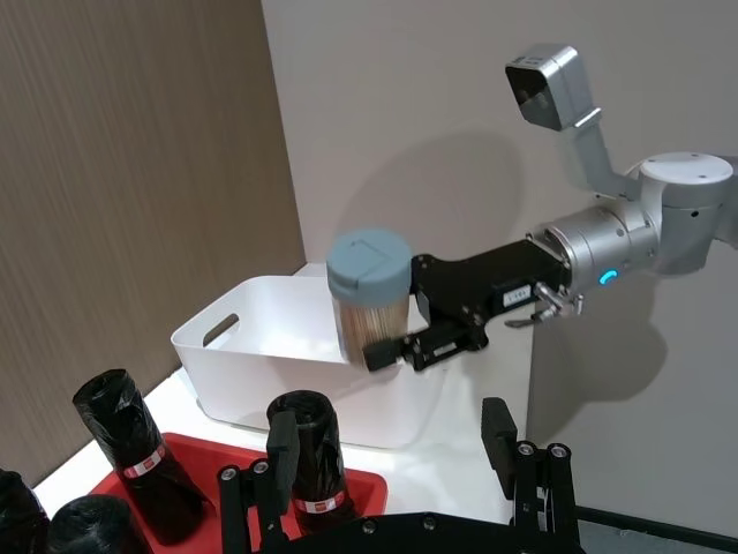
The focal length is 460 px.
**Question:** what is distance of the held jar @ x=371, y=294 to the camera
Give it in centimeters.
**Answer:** Around 28.1 cm

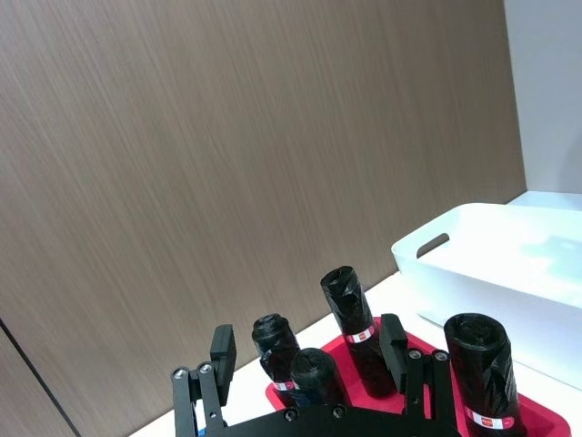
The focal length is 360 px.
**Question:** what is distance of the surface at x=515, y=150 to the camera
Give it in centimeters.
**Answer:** Around 80.9 cm

